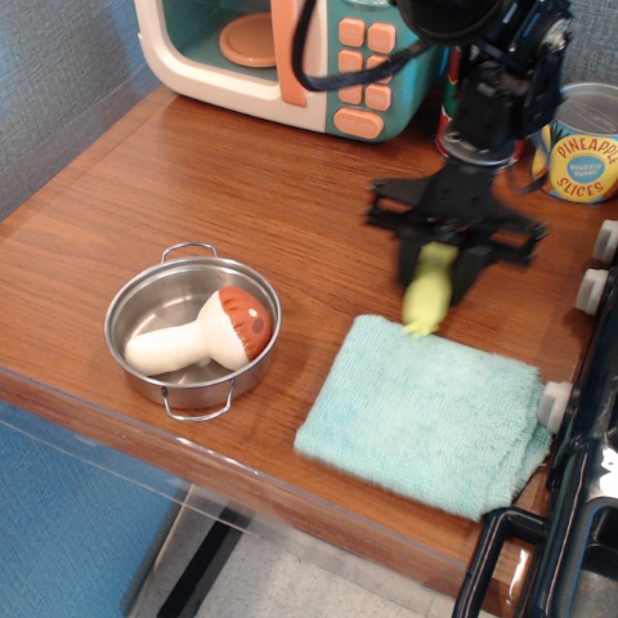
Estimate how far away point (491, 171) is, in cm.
41.1
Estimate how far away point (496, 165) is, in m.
0.402
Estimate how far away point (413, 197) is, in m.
0.444
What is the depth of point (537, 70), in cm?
35.9
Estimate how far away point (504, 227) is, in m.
0.437
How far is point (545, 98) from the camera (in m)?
0.385
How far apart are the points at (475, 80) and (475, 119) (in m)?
0.019
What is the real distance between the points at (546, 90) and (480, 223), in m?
0.083
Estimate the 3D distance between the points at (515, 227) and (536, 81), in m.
0.096
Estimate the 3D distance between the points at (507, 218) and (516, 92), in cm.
8.2
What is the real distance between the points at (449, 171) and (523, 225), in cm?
5.7
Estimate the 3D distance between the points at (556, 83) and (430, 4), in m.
0.124
